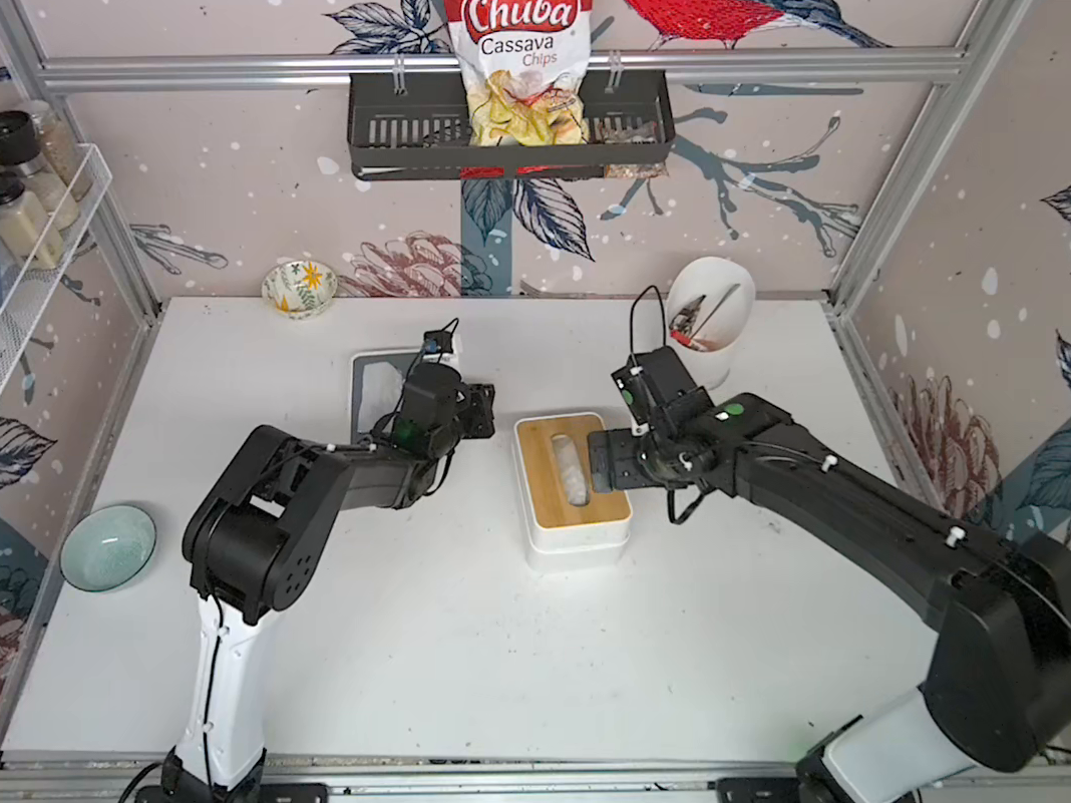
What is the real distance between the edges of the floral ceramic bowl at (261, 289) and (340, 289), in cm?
12.9
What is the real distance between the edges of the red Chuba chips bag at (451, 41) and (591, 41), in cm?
16.1
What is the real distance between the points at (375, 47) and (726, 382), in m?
0.694
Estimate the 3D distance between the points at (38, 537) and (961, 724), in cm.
100.4
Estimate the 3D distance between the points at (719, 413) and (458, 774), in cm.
50.0
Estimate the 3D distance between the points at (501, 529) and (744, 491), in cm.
42.0
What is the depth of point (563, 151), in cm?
89.2
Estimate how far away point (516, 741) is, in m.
0.799
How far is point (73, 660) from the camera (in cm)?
87.4
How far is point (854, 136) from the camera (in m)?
1.075
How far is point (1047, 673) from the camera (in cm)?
45.2
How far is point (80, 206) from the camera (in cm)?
88.6
